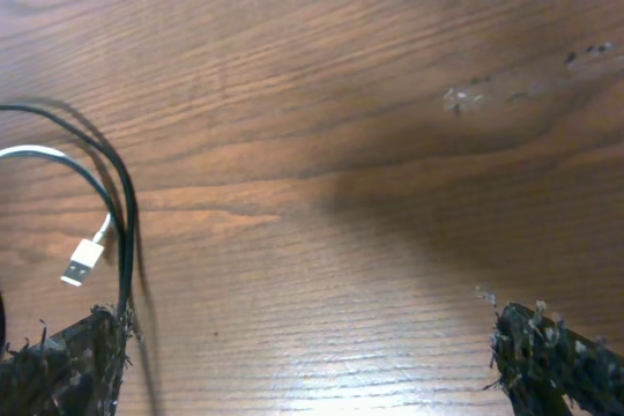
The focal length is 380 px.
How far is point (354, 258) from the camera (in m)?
0.191
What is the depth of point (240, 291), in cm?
20.9
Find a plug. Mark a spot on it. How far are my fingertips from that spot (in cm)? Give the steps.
Where the fingertips would meet: at (298, 343), depth ≈ 9.5 cm
Plug: at (88, 252), depth ≈ 25.1 cm
Forward = object depth - fingertip depth = 25.1 - 9.5 = 15.6 cm
Right of the fingertips ≈ -14.2 cm
Down from the fingertips ≈ -0.3 cm
Distance = √(forward² + right² + down²) = √(15.6² + (-14.2)² + (-0.3)²) = 21.1 cm
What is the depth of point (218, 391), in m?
0.202
